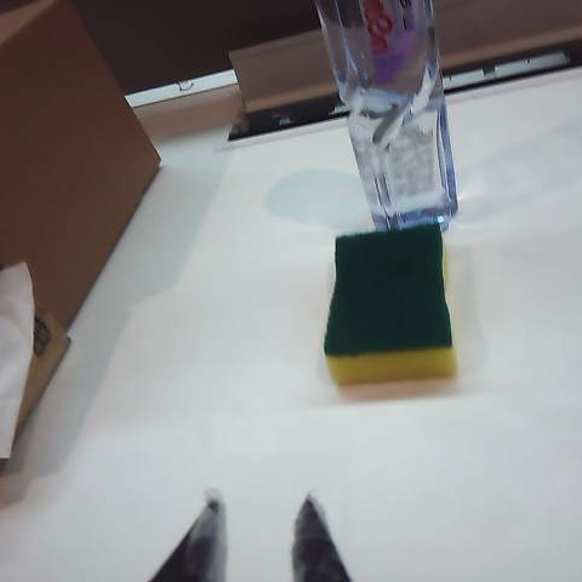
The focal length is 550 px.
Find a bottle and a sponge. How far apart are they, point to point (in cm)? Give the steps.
Bottle: pixel (394, 109), depth ≈ 32.1 cm
Sponge: pixel (391, 304), depth ≈ 31.2 cm
Offset across the image ≈ 11.3 cm
Depth offset = 32.1 - 31.2 = 0.9 cm
Total distance = √(offset across the image² + depth offset²) = √(11.3² + 0.9²) = 11.3 cm
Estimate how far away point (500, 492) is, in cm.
25.0
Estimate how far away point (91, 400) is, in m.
0.367
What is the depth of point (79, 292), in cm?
44.1
